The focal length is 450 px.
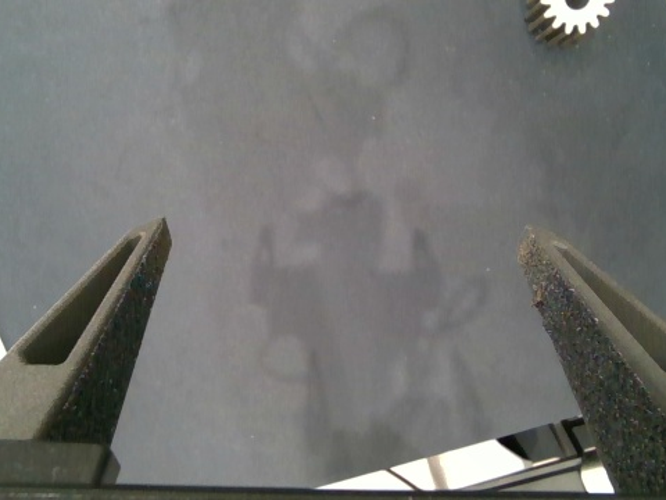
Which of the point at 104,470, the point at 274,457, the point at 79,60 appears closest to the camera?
the point at 104,470

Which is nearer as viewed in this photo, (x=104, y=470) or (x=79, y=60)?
(x=104, y=470)

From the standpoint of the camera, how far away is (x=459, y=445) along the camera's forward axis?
33.9cm

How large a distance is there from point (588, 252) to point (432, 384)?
14.3cm

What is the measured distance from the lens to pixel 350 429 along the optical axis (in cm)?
33.8

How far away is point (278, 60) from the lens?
30.3cm

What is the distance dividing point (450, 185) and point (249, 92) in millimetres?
152

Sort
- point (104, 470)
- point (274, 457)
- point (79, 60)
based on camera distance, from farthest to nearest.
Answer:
point (274, 457)
point (79, 60)
point (104, 470)

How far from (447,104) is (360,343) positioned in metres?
0.177

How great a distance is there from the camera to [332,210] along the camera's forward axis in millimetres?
317

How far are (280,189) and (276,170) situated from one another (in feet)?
0.045

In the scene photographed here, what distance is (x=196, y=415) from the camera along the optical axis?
1.103 feet

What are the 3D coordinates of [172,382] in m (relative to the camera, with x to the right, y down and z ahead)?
(-0.121, 0.100, 0.333)

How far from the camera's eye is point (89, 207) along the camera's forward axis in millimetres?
314

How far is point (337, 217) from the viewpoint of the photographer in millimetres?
318

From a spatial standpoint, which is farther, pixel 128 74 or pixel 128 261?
pixel 128 74

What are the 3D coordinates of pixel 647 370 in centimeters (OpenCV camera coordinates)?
(5.4, 2.1, 8.1)

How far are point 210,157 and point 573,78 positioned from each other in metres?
0.251

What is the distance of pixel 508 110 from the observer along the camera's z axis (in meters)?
0.309

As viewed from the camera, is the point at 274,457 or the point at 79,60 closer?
the point at 79,60

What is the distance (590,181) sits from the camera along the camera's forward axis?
0.315 m

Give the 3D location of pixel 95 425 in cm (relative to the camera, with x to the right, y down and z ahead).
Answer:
(-4.3, 3.2, 7.8)

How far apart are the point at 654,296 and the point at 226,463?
333mm
